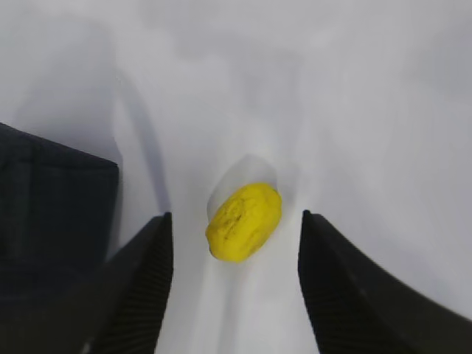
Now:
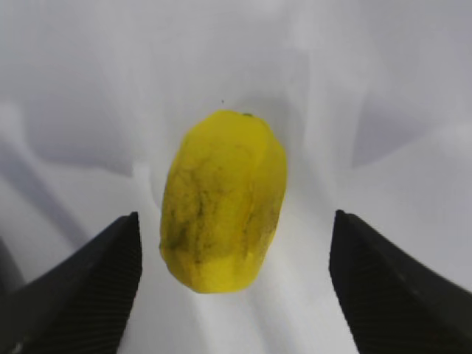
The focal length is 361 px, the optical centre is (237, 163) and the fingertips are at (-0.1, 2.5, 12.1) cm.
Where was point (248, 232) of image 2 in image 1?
[254, 237]
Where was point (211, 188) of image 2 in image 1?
[247, 211]
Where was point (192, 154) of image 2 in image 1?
[246, 194]
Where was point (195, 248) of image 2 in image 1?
[228, 231]
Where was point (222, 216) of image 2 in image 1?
[246, 223]
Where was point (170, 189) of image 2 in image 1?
[229, 203]
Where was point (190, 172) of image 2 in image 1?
[242, 200]
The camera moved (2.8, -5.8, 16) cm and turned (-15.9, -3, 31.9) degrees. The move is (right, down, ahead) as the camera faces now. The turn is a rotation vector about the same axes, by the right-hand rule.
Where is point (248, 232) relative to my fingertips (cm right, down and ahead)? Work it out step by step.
Match in image 1: (254, 237)
Lens distortion: small
Corrected for the turn = (254, 237) rotated by (15.9, 3, -31.9) degrees = (281, 116)
Disparity in y = 116 - 232 = -116 px
Pixels from centre = 116 - 163 = -47 px
Depth = (focal length * move down - pixels from centre * move ahead) / disparity = (361 * (-5.8) - (-47) * 16) / (-116) = (-2093.8 - (-752)) / (-116) = -1341.8 / (-116) = 11.6 cm
Right of the camera = (x - centre x) * depth / focal length = (248 - 237) * 11.6 / 361 = 0.4 cm
Down from the camera = (y - centre y) * depth / focal length = (232 - 163) * 11.6 / 361 = 2.2 cm
From the fingertips = (right, down, depth) - fingertips = (0.4, 2.2, 11.6) - (-0.1, 2.5, 12.1) = (0.5, -0.3, -0.5) cm
Is that point where the fingertips would close? yes
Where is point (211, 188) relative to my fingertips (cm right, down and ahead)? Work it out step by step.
Match in image 1: (247, 211)
Lens distortion: small
Corrected for the turn = (247, 211) rotated by (15.9, 3, -31.9) degrees = (262, 97)
Disparity in y = 97 - 188 = -91 px
Pixels from centre = 97 - 163 = -66 px
Depth = (focal length * move down - pixels from centre * move ahead) / disparity = (361 * (-5.8) - (-66) * 16) / (-91) = (-2093.8 - (-1056)) / (-91) = -1037.8 / (-91) = 11.4 cm
Right of the camera = (x - centre x) * depth / focal length = (211 - 237) * 11.4 / 361 = -0.8 cm
Down from the camera = (y - centre y) * depth / focal length = (188 - 163) * 11.4 / 361 = 0.8 cm
From the fingertips = (right, down, depth) - fingertips = (-0.8, 0.8, 11.4) - (-0.1, 2.5, 12.1) = (-0.7, -1.7, -0.7) cm
Is that point where the fingertips would close? no
